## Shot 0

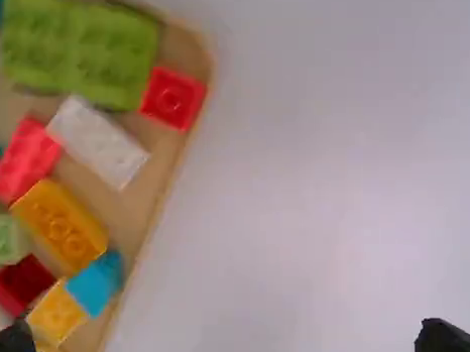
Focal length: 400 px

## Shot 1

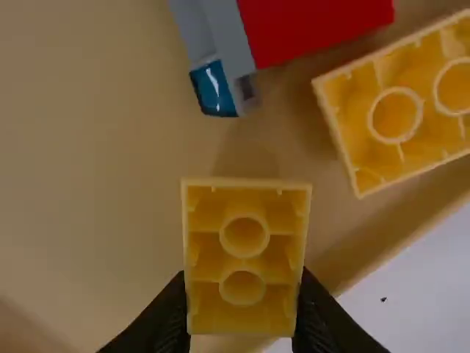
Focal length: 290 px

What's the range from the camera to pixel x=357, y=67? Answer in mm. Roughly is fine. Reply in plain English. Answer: Relative to the camera, pixel x=357, y=67 sits at a depth of 66 mm.
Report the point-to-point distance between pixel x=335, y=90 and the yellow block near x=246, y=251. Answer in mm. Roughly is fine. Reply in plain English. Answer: Going straight from pixel x=335, y=90 to the yellow block near x=246, y=251 covers 46 mm.
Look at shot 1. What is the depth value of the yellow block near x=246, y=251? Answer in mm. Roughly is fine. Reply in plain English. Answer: The distance from the camera to the yellow block near x=246, y=251 is 76 mm.
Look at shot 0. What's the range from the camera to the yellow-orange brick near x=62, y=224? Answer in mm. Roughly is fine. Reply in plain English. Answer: Relative to the camera, the yellow-orange brick near x=62, y=224 sits at a depth of 266 mm.
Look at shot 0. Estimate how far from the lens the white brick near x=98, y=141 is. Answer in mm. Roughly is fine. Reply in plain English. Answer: The range from the camera to the white brick near x=98, y=141 is 262 mm.
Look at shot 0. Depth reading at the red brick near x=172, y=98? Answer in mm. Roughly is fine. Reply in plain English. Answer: The camera is separated from the red brick near x=172, y=98 by 245 mm.
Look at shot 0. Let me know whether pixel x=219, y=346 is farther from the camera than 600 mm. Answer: nope
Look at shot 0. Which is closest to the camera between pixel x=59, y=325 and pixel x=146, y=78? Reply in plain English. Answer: Of pixel x=59, y=325 and pixel x=146, y=78, nearest the camera position is pixel x=146, y=78.
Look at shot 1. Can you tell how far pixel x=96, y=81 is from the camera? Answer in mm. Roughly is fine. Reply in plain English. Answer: Pixel x=96, y=81 appears at a camera distance of 86 mm.
